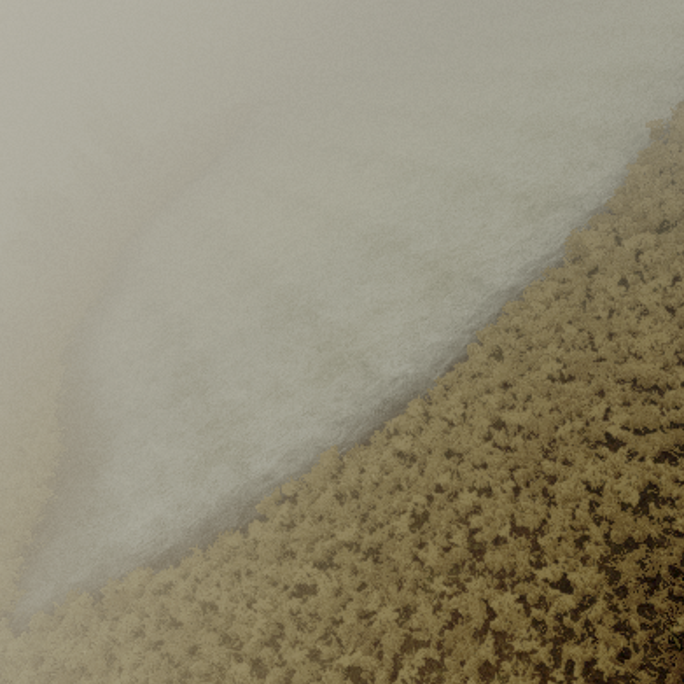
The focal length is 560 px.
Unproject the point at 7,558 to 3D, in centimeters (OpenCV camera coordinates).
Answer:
(-1136, 742, 2012)

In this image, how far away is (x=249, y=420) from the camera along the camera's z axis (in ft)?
65.7

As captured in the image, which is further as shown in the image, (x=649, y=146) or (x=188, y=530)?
(x=649, y=146)

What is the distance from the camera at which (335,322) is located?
73.2ft

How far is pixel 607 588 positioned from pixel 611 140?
19.4 m

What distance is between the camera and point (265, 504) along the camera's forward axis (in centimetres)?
1599

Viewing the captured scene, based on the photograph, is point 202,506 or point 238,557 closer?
point 238,557

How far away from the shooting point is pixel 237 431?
1990cm

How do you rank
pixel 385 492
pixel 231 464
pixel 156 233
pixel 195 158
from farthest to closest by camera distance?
pixel 195 158, pixel 156 233, pixel 231 464, pixel 385 492

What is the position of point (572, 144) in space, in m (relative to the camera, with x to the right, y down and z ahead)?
(10.38, -8.87, 24.37)

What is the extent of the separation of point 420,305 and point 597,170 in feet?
30.1

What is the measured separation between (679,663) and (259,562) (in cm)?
924

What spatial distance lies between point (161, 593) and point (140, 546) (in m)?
2.39

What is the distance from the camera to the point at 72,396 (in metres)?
27.6

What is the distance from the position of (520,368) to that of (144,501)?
42.9ft

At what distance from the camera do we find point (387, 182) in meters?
30.9

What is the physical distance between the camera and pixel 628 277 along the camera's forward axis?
16112 millimetres

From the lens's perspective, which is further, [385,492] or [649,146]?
[649,146]

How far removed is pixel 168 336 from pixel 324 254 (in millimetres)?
8591

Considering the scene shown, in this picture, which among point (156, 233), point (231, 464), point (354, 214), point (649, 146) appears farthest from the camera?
point (156, 233)

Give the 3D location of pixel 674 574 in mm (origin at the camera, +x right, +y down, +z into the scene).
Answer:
(6179, 4311, 9916)

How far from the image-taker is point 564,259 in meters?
17.7
